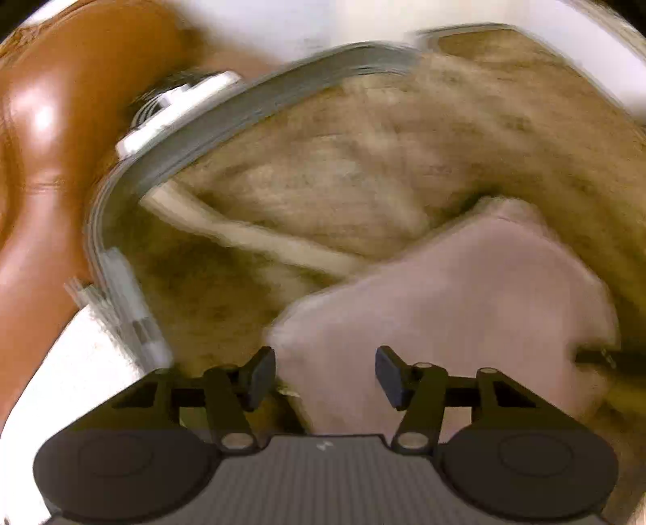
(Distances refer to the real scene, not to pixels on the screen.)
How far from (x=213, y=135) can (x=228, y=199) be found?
0.229ft

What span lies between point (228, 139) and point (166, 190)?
6.9 cm

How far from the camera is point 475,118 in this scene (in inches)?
7.08

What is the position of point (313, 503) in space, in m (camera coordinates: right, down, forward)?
(-0.002, 0.043, 0.037)

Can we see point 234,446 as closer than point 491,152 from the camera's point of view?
Yes

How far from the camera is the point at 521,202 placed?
18.8 cm

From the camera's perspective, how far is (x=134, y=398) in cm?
6.8

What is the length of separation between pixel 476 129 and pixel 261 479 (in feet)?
0.882

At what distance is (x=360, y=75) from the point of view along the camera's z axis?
0.716ft

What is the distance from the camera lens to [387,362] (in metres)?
0.110

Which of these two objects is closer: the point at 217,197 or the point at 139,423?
the point at 139,423

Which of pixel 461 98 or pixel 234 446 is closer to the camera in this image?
pixel 234 446

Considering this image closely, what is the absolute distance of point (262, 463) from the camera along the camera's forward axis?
47mm

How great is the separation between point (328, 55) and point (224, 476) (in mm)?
278

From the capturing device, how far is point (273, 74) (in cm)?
17.6

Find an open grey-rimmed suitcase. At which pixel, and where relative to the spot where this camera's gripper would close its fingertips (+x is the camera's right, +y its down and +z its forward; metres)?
(282,81), offset (-0.035, -0.200, 0.055)

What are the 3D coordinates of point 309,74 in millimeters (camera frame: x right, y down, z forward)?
(-14, -181, 195)

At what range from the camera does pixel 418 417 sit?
64 millimetres

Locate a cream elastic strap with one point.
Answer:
[258,238]
